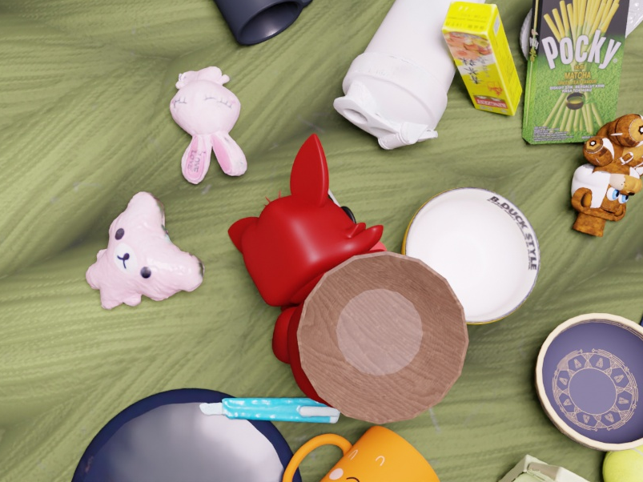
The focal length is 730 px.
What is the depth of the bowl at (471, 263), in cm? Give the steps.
Edges: (431, 198), (525, 300)
Actual size ≈ 12.3 cm
Apparent size = √((525 - 431)² + (300 - 198)²) = 139 px
Distance from the camera = focal length · actual size / apparent size = 730 · 12.3 / 139 = 64.6 cm
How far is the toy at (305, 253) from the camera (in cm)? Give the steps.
Edges: (312, 135), (327, 403)
Actual size ≈ 22.1 cm
Apparent size = √((327 - 312)² + (403 - 135)²) = 268 px
Distance from the camera = focal length · actual size / apparent size = 730 · 22.1 / 268 = 60.2 cm
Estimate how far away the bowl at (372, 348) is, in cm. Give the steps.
Edges: (296, 339), (468, 340)
Actual size ≈ 12.1 cm
Apparent size = √((468 - 296)² + (340 - 339)²) = 172 px
Distance from the camera = focal length · actual size / apparent size = 730 · 12.1 / 172 = 51.4 cm
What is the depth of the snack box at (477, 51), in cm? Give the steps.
Edges: (464, 2), (498, 113)
Actual size ≈ 10.3 cm
Apparent size = √((498 - 464)² + (113 - 2)²) = 116 px
Distance from the camera = focal length · actual size / apparent size = 730 · 10.3 / 116 = 64.8 cm
